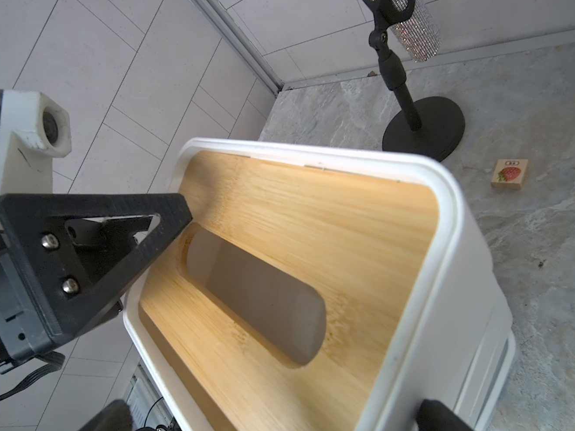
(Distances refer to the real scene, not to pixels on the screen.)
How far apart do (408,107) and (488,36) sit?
15.9 cm

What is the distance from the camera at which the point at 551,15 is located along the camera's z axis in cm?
41.3

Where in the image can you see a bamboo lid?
(299, 204)

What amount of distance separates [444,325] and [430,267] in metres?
0.020

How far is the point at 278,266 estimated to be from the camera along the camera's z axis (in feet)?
0.427

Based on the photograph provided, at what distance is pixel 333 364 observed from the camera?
0.099 m

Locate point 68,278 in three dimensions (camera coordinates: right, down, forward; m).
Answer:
(-0.116, 0.031, 0.147)

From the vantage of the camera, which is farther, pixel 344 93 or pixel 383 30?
pixel 344 93

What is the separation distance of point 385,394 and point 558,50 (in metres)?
0.526

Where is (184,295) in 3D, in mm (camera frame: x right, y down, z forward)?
(-61, 44, 166)

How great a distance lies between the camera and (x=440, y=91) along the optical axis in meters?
0.499

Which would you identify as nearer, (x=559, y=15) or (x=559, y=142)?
(x=559, y=142)

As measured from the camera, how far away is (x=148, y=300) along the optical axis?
0.188 meters

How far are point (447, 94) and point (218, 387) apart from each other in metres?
0.518

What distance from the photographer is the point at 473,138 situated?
17.08 inches

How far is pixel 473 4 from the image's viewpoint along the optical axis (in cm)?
43.8

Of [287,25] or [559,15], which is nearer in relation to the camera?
[559,15]

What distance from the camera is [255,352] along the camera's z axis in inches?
4.88
